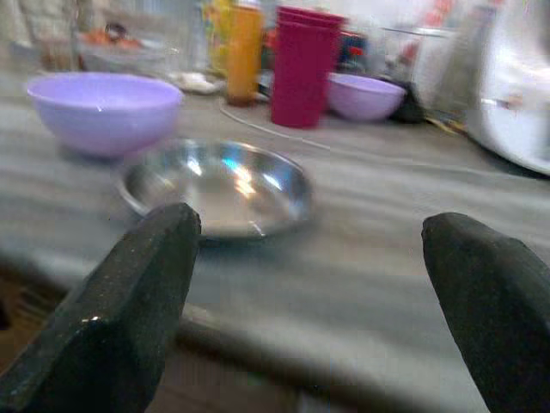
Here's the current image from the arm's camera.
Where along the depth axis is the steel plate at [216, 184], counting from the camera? 30.4cm or so.
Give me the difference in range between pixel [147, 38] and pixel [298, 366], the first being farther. 57.9cm behind.
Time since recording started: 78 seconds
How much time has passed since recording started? 78 seconds have passed since recording started.
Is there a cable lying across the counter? Yes, a thin pale cable runs across the counter.
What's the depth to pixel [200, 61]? Estimated at 78.5cm.
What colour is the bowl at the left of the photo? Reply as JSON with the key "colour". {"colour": "light purple"}
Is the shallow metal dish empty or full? It is empty.
